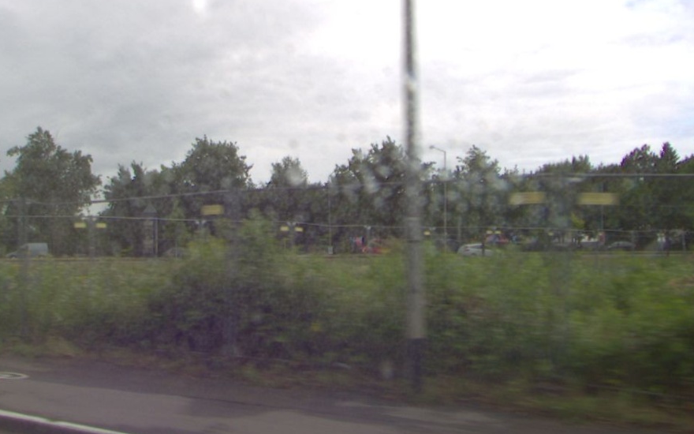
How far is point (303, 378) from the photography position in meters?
7.79

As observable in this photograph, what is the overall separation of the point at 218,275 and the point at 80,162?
53182mm

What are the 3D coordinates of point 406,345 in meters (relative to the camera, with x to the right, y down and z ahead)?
(0.57, 1.24, 7.90)

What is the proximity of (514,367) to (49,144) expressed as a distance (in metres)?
57.6

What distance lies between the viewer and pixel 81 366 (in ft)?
28.6

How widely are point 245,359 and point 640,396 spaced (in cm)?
390

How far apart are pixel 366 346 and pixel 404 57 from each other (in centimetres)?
279

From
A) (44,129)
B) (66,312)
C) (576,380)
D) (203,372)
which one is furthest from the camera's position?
(44,129)

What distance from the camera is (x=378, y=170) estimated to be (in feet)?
225

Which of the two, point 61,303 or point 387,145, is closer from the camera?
point 61,303

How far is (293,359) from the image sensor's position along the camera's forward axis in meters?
8.42

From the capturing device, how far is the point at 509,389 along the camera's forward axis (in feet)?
23.7

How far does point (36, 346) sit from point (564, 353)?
6.50m

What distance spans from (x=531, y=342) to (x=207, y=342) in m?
3.54

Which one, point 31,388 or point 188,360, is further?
point 188,360

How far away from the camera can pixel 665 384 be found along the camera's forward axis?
7.11m

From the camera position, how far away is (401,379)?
25.3 ft

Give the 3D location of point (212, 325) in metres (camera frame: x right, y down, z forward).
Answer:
(-1.57, 1.22, 8.89)

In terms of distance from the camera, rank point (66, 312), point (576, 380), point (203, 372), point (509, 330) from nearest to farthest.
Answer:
point (576, 380) < point (509, 330) < point (203, 372) < point (66, 312)

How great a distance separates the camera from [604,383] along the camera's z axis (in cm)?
715

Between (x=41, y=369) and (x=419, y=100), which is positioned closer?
(x=419, y=100)

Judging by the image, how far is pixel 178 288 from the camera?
9118 millimetres

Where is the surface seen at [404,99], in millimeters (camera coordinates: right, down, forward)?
(517, -1068, 7500)
